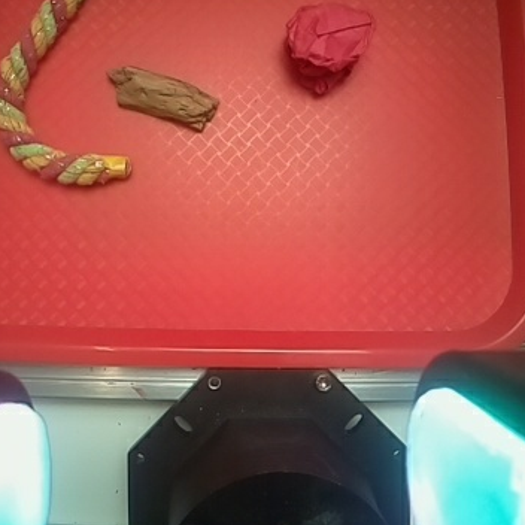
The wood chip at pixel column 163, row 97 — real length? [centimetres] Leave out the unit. 7
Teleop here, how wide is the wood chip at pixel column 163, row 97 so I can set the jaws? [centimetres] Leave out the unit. 2
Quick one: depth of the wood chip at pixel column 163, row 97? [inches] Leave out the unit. 11
